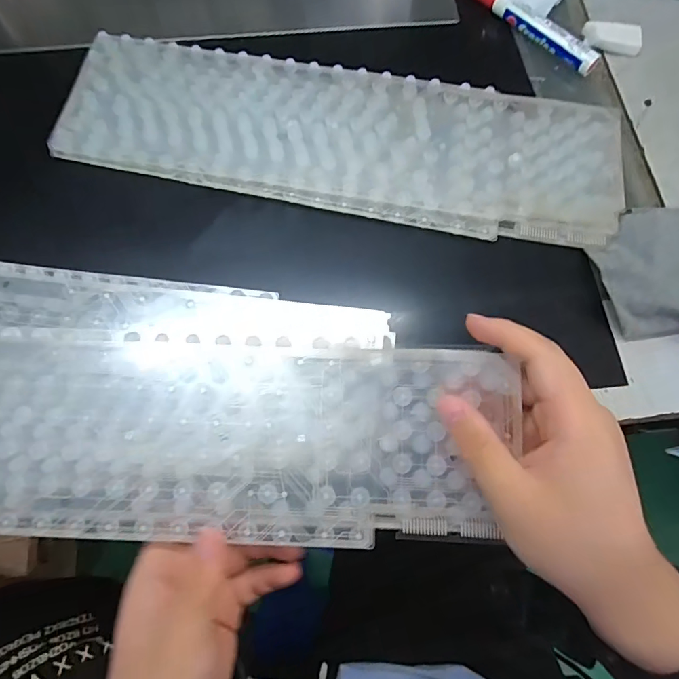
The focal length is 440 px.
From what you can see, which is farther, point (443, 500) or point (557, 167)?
point (557, 167)

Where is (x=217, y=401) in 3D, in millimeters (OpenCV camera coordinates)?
(-73, 37, 263)

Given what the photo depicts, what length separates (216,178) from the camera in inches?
12.56

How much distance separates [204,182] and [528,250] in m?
0.235

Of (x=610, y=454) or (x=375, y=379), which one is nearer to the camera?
(x=610, y=454)

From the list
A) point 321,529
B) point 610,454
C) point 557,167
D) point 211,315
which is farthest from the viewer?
point 557,167

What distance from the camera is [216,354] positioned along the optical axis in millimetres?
273

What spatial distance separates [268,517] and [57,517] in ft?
0.390

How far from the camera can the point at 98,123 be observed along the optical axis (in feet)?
1.086

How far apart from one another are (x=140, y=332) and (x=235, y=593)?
0.573ft

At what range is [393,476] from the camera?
0.254 metres

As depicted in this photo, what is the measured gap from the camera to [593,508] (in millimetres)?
199

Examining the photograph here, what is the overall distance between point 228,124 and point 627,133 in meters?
0.311

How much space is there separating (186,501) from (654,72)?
0.480m

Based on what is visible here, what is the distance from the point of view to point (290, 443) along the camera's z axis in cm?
25.7

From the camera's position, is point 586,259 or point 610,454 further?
point 586,259

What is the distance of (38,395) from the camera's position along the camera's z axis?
26.7 cm

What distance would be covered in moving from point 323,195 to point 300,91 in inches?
3.76

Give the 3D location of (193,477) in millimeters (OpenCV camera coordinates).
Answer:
(-83, 79, 252)

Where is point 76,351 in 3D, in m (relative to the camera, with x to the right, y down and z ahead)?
(-0.164, 0.007, 0.275)

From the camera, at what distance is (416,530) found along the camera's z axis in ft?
0.801

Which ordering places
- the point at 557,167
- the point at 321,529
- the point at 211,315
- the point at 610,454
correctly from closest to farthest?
1. the point at 610,454
2. the point at 321,529
3. the point at 211,315
4. the point at 557,167

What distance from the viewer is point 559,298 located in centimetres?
30.4
